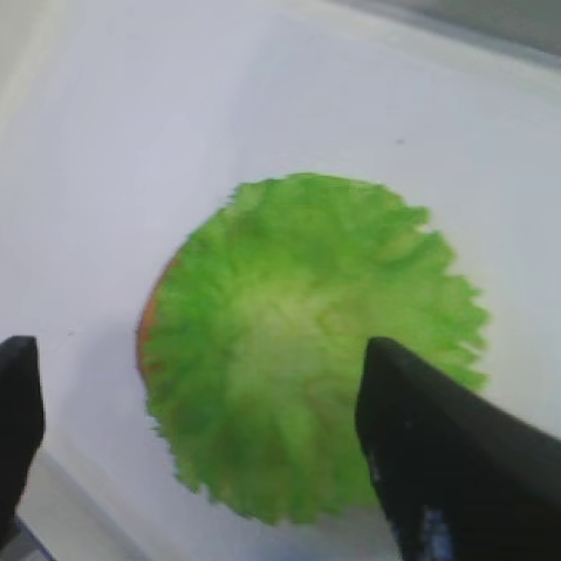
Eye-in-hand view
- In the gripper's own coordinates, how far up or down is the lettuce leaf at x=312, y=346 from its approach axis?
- 2.7 centimetres down
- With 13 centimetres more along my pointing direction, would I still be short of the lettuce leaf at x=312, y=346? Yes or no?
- no
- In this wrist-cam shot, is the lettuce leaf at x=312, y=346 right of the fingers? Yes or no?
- yes
